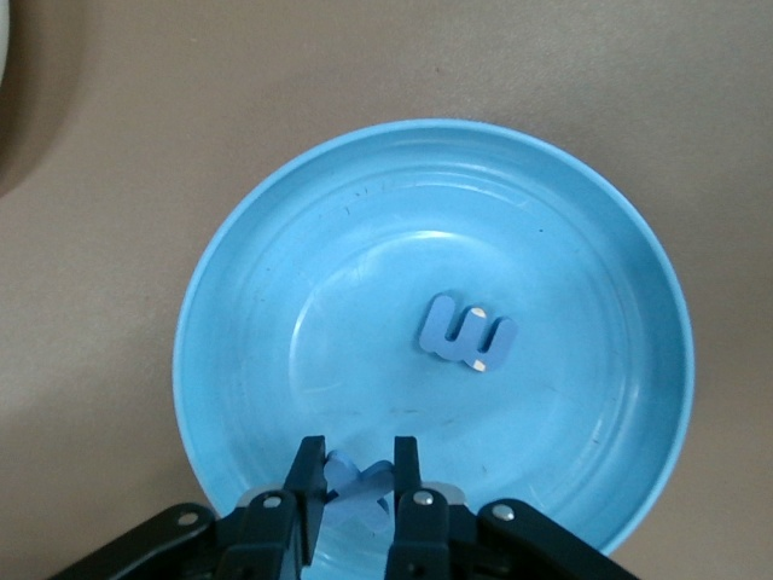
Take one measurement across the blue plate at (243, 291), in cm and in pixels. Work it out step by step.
Physical span ≈ 19.1 cm
Opposite edges: (184, 299), (693, 354)
Span in pixels = sqrt((693 - 184)^2 + (354 - 299)^2) = 512 px
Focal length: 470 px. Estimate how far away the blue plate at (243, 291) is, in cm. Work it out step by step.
Distance from the camera = focal length * physical span / span in pixels = 470 * 19.1 / 512 = 17.5 cm
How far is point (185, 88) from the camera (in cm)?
18.8
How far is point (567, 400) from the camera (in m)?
0.198
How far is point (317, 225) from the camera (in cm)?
18.6
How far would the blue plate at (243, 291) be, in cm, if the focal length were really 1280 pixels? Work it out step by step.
Distance from the camera = focal length * physical span / span in pixels = 1280 * 19.1 / 512 = 47.8 cm
